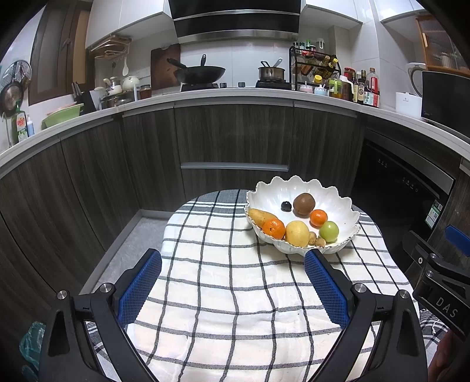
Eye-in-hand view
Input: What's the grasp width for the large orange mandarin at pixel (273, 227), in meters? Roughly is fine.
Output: 0.05m.
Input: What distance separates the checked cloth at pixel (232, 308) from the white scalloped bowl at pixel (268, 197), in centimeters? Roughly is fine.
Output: 32cm.
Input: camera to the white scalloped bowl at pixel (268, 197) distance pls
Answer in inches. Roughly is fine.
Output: 20in.
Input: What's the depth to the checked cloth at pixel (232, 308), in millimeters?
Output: 263mm.
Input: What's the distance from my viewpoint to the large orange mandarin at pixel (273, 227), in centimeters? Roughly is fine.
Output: 35cm.
